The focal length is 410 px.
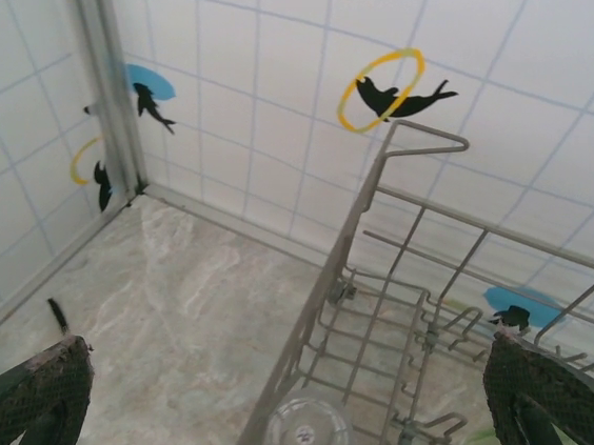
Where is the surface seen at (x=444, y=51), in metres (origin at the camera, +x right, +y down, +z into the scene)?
(0.126, -0.147, 0.352)

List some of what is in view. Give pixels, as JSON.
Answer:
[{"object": "clear cup", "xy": [307, 437]}]

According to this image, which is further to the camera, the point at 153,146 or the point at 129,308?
the point at 153,146

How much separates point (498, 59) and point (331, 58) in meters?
0.146

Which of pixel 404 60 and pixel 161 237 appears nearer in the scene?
pixel 404 60

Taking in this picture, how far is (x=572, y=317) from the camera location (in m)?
0.485

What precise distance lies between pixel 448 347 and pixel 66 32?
564mm

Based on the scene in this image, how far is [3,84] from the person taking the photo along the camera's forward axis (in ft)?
1.316

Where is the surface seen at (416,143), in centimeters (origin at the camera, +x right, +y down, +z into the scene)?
(12.1, -8.0, 41.9)

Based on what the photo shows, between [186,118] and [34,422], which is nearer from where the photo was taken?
[34,422]

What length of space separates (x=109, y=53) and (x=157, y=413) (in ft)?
1.332

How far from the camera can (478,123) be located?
0.381 m

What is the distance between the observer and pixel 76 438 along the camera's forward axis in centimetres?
8.8

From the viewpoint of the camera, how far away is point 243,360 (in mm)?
451

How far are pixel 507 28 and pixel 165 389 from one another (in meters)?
0.451

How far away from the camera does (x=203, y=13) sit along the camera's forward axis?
0.416m

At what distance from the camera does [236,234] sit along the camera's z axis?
569 millimetres

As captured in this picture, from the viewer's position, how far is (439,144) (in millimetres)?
410
